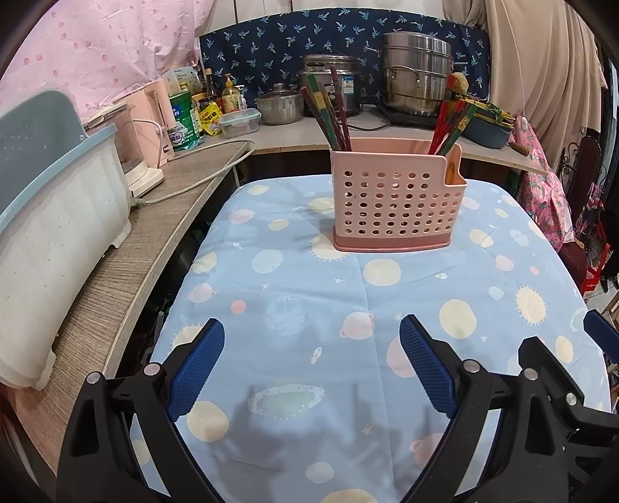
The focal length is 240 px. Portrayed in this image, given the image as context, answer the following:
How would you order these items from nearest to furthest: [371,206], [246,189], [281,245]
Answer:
[371,206] < [281,245] < [246,189]

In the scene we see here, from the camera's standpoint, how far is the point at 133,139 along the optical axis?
41.4cm

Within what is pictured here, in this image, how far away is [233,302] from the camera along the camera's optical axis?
0.288 meters

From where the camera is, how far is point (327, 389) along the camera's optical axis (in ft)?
0.667

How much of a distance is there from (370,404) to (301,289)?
0.527ft

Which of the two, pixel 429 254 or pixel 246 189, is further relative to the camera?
pixel 246 189

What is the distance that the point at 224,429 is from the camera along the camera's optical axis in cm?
17.4

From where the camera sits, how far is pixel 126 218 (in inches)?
11.71

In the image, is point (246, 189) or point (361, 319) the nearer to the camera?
point (361, 319)

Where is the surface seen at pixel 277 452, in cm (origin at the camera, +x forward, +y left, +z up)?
(15.8, 3.0, -18.4)

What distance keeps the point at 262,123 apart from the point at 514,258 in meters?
0.917

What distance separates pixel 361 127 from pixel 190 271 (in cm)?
66.1

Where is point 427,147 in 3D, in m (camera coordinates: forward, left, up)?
(0.282, -0.164, 0.145)

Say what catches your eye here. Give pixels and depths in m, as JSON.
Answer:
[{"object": "pink utensil caddy", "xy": [398, 201], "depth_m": 0.277}]

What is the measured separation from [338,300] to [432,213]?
171 millimetres

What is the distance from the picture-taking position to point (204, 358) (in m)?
0.082

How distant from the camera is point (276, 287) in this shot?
0.987 feet

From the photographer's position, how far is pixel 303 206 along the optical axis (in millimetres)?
432
